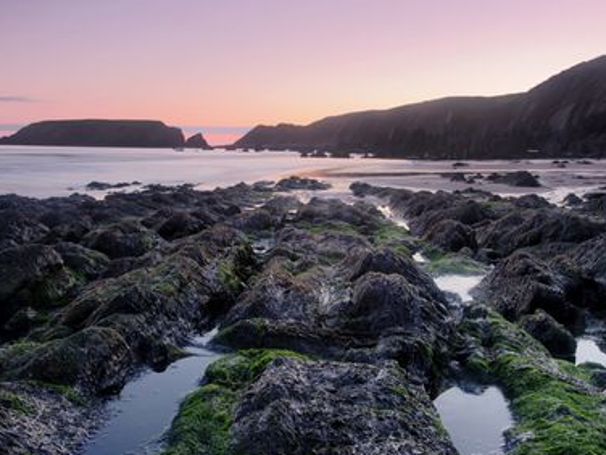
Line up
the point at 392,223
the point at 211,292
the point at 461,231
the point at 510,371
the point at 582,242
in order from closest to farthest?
the point at 510,371, the point at 211,292, the point at 582,242, the point at 461,231, the point at 392,223

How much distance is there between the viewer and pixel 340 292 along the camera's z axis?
53.7 ft

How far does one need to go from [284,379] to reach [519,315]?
9346 mm

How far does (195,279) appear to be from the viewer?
17225mm

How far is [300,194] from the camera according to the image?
208ft

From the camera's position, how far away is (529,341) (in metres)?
13.1

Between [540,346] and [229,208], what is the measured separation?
31.1 metres

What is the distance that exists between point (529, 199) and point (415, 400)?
114 feet

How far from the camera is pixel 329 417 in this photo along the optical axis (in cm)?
791

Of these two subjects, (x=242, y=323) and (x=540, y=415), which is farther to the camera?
(x=242, y=323)

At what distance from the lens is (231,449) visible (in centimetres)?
809

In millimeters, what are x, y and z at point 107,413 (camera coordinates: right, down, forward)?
(-3585, 3422, 10016)

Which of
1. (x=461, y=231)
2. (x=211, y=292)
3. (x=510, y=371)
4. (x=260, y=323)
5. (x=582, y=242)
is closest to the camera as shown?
(x=510, y=371)

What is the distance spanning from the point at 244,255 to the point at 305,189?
4928 centimetres

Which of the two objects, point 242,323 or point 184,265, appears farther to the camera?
point 184,265

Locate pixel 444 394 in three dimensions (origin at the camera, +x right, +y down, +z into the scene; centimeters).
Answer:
(290, 343, 1102)

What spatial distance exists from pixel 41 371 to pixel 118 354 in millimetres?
1631

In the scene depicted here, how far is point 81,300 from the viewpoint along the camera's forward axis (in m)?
14.9

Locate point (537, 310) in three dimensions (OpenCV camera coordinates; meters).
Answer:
(6.66, 2.36, 15.27)

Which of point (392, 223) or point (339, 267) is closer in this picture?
point (339, 267)

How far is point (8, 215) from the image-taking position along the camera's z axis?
94.5ft

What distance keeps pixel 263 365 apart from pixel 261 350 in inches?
38.9

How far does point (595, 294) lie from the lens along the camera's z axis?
17.1m
